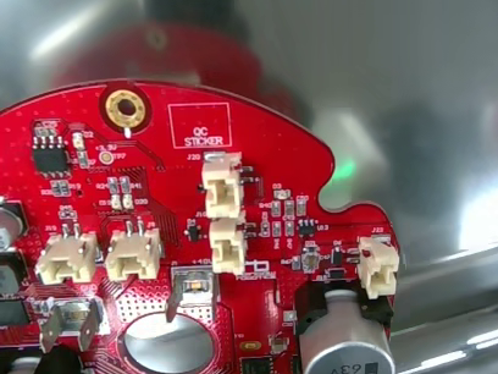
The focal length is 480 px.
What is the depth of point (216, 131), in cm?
9.6
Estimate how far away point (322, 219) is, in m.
0.107
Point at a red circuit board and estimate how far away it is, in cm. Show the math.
Location: (283, 174)
Edge pixels: (26, 269), (355, 269)
Apparent span = 355 − 26 = 329 px
Real span ≈ 7.5 cm
Depth = focal length × real span / apparent span = 480 × 7.5 / 329 = 10.9 cm
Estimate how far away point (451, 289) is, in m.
0.159
